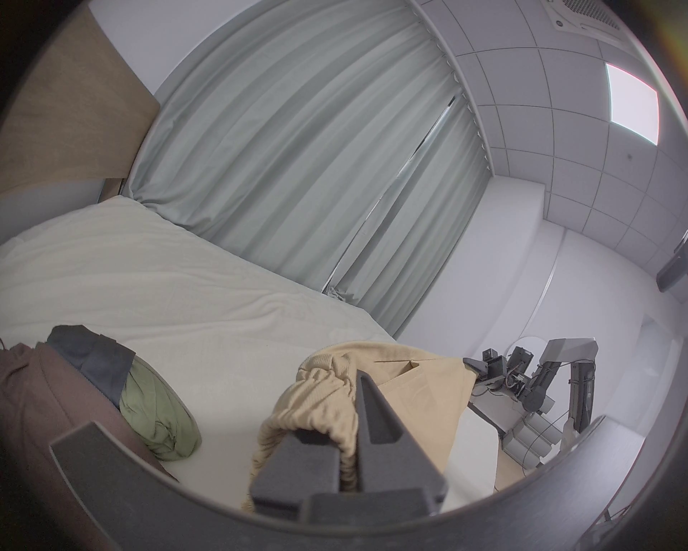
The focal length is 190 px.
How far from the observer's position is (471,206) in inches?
79.04

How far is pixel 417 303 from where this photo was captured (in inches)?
87.83

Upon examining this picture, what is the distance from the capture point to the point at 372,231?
1414 millimetres

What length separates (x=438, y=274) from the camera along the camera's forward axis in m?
2.194

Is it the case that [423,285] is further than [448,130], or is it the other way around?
[423,285]

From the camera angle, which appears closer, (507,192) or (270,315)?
(270,315)

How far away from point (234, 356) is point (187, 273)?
354mm

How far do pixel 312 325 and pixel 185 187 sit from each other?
0.940 m

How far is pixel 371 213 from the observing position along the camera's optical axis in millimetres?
1362

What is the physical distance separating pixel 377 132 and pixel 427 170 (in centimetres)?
57.3

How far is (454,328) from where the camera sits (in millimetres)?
1930

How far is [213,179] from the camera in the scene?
76.8 centimetres

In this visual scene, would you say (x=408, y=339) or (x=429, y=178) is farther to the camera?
(x=408, y=339)

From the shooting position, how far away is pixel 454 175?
63.81 inches

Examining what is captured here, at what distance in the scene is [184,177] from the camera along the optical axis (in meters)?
0.678

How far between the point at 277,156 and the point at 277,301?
79.4 centimetres

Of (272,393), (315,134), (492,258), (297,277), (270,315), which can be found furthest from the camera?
(492,258)

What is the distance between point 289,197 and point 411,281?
148.7 centimetres

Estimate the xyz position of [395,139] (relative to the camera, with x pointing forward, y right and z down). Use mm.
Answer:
(1172, 387, -1018)

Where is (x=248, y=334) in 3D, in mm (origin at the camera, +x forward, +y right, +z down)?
(475, -266, 163)

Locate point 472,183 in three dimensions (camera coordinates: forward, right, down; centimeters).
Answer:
(185.7, 159.1, -114.3)

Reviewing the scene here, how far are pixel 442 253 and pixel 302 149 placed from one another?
184.0 centimetres

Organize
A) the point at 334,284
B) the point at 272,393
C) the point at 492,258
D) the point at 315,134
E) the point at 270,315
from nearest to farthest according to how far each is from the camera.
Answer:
the point at 272,393 < the point at 270,315 < the point at 315,134 < the point at 334,284 < the point at 492,258
